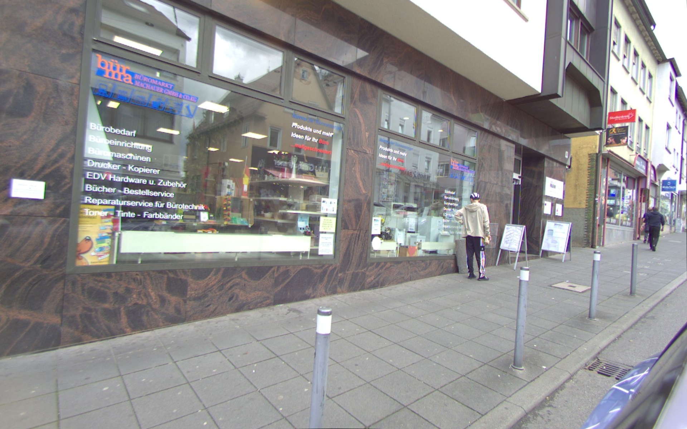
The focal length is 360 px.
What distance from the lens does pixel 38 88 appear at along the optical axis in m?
3.13

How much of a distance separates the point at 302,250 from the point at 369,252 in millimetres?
2078

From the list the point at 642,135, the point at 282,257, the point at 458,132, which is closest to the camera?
the point at 282,257

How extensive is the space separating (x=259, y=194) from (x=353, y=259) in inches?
105

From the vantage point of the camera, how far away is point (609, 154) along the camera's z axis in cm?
1409

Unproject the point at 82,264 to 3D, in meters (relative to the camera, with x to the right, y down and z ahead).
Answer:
(-2.48, 0.50, 3.43)

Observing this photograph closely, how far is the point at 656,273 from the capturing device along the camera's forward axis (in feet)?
28.4

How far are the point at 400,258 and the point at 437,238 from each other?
84.7 inches

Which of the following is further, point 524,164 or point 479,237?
point 524,164

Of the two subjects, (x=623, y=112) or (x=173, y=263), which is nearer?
(x=173, y=263)

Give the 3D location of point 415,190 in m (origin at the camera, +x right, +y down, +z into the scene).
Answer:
(2.32, -0.60, 10.71)

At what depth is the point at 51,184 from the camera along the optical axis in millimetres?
3219

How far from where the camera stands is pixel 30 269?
315 centimetres

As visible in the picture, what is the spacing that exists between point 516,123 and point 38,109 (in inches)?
360

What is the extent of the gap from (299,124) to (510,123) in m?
6.07

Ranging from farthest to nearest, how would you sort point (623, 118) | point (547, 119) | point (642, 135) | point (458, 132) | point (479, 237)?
point (642, 135), point (623, 118), point (547, 119), point (458, 132), point (479, 237)

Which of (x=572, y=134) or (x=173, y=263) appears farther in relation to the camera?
(x=572, y=134)

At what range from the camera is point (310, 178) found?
19.0 feet

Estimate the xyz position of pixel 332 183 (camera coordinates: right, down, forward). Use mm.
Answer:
(-101, -406, 5660)

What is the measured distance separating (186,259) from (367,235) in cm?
276

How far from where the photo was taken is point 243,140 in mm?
11424

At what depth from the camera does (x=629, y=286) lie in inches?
277

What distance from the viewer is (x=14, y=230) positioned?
3056 millimetres
